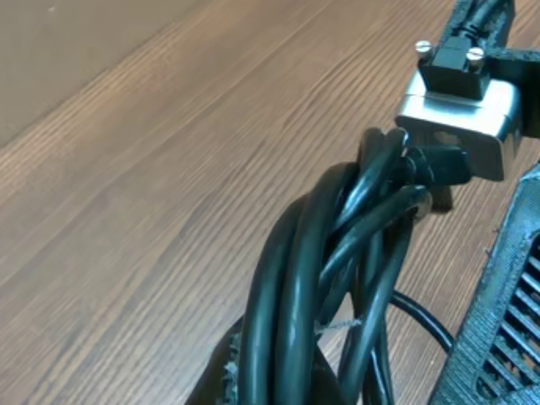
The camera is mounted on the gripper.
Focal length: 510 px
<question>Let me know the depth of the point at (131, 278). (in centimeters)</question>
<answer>Close to 47.6 centimeters.</answer>
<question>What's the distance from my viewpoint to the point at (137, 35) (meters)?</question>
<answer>0.685 meters from the camera.</answer>
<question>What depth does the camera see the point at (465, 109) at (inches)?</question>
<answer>It's 6.8 inches away.</answer>
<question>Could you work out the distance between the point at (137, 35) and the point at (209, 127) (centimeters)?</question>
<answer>The distance is about 20.5 centimeters.</answer>
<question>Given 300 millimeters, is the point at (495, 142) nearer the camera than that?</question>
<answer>Yep.</answer>
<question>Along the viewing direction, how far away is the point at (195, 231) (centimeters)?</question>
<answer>It's 50.0 centimeters away.</answer>
